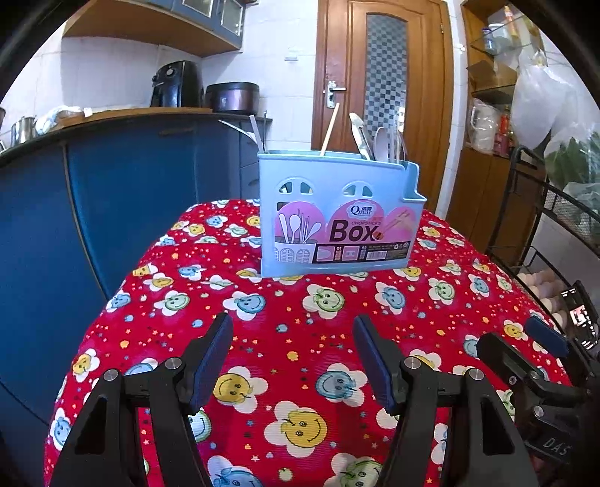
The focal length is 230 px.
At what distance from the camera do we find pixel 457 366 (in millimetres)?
148

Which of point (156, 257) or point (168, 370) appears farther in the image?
point (156, 257)

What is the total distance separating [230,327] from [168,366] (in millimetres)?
45

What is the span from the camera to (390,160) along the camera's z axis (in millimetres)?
254

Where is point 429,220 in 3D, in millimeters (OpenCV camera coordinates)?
(297, -79, 449)

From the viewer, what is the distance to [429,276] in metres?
0.252

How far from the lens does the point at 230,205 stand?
447 mm

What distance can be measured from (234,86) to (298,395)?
1.307m

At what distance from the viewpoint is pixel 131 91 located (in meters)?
0.692

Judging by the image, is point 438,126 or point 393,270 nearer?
point 393,270

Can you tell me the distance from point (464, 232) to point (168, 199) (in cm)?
131.9

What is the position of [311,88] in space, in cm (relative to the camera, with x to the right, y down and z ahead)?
(9.9, -101.5, 112.6)

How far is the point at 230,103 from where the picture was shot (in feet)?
3.224

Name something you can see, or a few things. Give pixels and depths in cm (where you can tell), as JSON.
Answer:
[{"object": "table", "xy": [300, 374], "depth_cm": 15.6}, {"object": "wooden chopstick", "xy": [329, 129]}, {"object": "wooden door", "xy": [386, 75], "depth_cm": 97.4}, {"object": "light blue utensil box", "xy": [337, 213], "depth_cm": 21.8}]

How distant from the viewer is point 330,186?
0.208 meters

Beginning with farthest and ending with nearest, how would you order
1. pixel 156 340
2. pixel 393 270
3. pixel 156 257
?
pixel 156 257 → pixel 393 270 → pixel 156 340

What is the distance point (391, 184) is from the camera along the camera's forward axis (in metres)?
0.213

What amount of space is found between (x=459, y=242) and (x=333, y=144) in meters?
1.115
